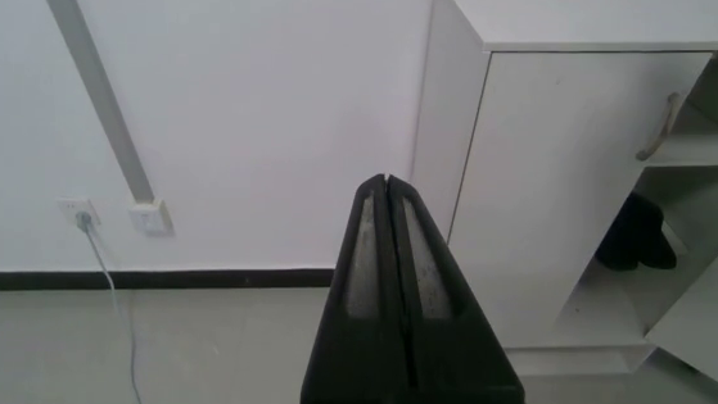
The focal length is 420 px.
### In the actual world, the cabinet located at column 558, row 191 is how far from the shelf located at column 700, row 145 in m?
0.324 m

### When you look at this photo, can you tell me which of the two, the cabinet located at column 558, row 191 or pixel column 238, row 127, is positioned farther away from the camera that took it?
pixel column 238, row 127

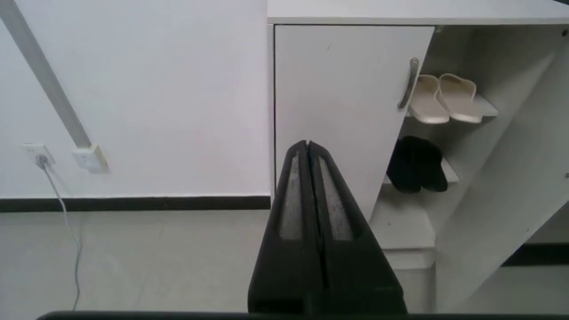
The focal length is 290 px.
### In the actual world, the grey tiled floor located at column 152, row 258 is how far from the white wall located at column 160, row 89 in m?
0.578 m

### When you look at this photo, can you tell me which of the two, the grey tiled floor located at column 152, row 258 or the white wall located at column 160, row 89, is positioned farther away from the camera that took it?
the grey tiled floor

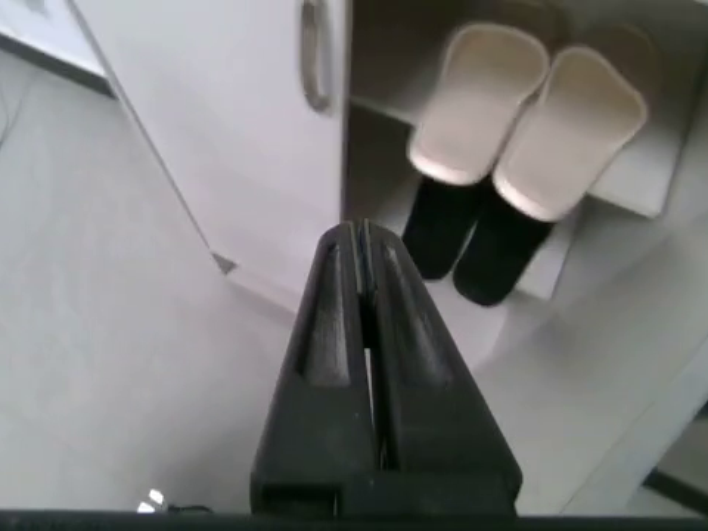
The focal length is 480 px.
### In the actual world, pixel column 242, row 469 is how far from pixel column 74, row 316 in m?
0.493 m

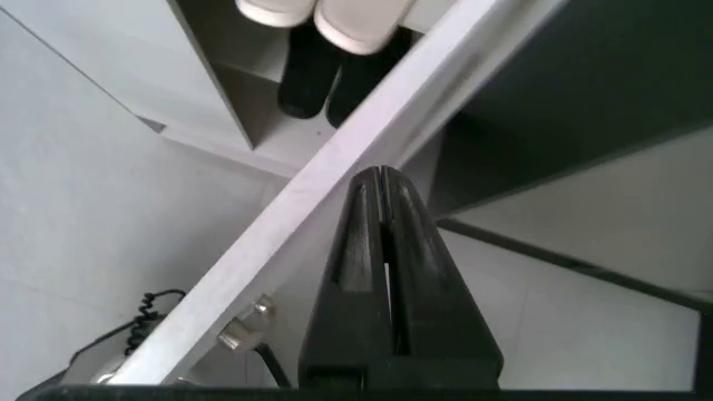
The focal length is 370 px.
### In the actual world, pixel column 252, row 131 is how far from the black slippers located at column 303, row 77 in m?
0.272 m

